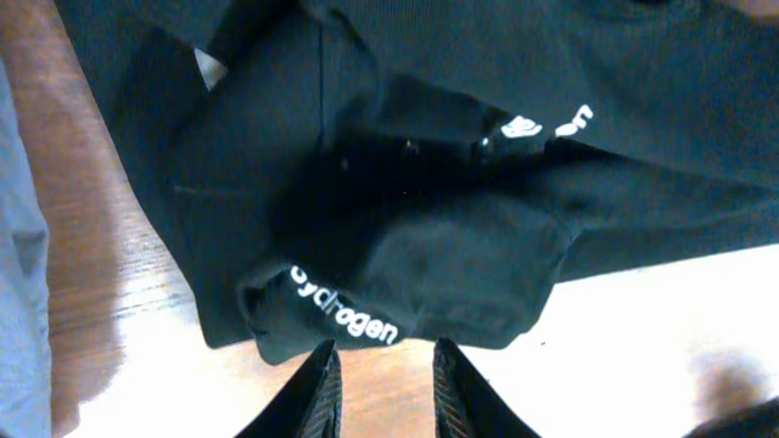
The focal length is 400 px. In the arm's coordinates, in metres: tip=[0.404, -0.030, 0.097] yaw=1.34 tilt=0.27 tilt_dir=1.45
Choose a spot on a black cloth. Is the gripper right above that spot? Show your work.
Black cloth: at (347, 169)
Where the gripper would land: (330, 206)
Offset right in the image ≈ 0.008 m
Offset up in the image ≈ 0.016 m
Image right, in the arm's axes = (cos(yaw), sin(yaw)) = (cos(1.34), sin(1.34)) = (0.229, 0.973)
Image up, in the arm's axes = (-sin(yaw), cos(yaw)) = (-0.973, 0.229)
Move = offset right × image right + offset up × image up = 0.008 × (0.229, 0.973) + 0.016 × (-0.973, 0.229) = (-0.014, 0.011) m
New position = tip + move = (0.404, -0.030) + (-0.014, 0.011) = (0.390, -0.019) m
Distance to move = √((-0.014)² + 0.011²) = 0.018 m
Lined up (within 0.02 m)? 0.018 < 0.02, so yes
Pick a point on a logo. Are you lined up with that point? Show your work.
Logo: at (363, 326)
Where the gripper would land: (330, 206)
Offset right in the image ≈ 0.007 m
Offset up in the image ≈ -0.044 m
Image right, in the arm's axes = (cos(yaw), sin(yaw)) = (cos(1.34), sin(1.34)) = (0.229, 0.973)
Image up, in the arm's axes = (-sin(yaw), cos(yaw)) = (-0.973, 0.229)
Move = offset right × image right + offset up × image up = 0.007 × (0.229, 0.973) + (-0.044) × (-0.973, 0.229) = (0.044, -0.003) m
New position = tip + move = (0.404, -0.030) + (0.044, -0.003) = (0.448, -0.033) m
Distance to move = √(0.044² + (-0.003)²) = 0.044 m
Lined up (within 0.02 m)? 0.044 ≥ 0.02, so no
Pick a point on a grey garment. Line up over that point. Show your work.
Grey garment: at (26, 352)
Where the gripper would land: (330, 206)
Offset right in the image ≈ -0.115 m
Offset up in the image ≈ -0.033 m
Image right, in the arm's axes = (cos(yaw), sin(yaw)) = (cos(1.34), sin(1.34)) = (0.229, 0.973)
Image up, in the arm's axes = (-sin(yaw), cos(yaw)) = (-0.973, 0.229)
Move = offset right × image right + offset up × image up = -0.115 × (0.229, 0.973) + (-0.033) × (-0.973, 0.229) = (0.006, -0.119) m
New position = tip + move = (0.404, -0.030) + (0.006, -0.119) = (0.410, -0.149) m
Distance to move = √(0.006² + (-0.119)²) = 0.119 m
Lined up before moving (within 0.02 m)? 0.119 ≥ 0.02, so no
